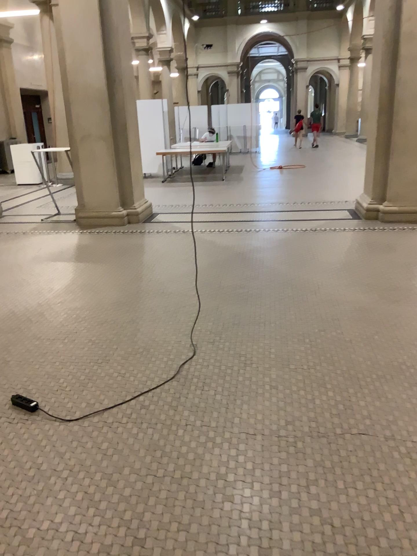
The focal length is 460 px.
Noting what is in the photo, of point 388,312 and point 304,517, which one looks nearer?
point 304,517

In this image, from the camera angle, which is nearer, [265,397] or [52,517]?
[52,517]

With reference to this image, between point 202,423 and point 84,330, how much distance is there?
145cm

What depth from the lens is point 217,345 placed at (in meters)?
3.17

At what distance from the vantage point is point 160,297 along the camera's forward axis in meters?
4.01

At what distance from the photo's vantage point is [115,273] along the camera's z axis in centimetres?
468

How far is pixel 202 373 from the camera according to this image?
9.29 ft

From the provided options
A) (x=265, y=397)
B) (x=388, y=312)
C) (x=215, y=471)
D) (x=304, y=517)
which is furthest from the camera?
(x=388, y=312)

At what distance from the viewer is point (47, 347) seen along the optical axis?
3236 millimetres

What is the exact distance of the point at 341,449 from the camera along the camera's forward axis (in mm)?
2158

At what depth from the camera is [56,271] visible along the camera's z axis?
4828 mm

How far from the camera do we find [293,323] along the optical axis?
11.3 feet

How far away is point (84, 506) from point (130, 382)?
3.02 ft

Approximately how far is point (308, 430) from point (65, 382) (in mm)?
1449

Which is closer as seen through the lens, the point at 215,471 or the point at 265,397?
the point at 215,471

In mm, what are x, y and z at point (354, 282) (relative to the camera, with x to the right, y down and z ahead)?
(1314, 94, 4172)

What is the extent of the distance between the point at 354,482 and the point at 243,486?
47 cm

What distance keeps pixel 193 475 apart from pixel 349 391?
105 centimetres

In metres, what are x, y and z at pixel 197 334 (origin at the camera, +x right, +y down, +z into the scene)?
(-0.07, 0.45, 3.33)

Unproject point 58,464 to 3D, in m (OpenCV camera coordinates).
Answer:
(-0.69, 0.89, 2.14)

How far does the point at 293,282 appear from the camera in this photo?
4.25 meters

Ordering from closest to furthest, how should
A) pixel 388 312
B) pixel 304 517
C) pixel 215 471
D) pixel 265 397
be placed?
pixel 304 517 < pixel 215 471 < pixel 265 397 < pixel 388 312

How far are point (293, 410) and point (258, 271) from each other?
224 centimetres
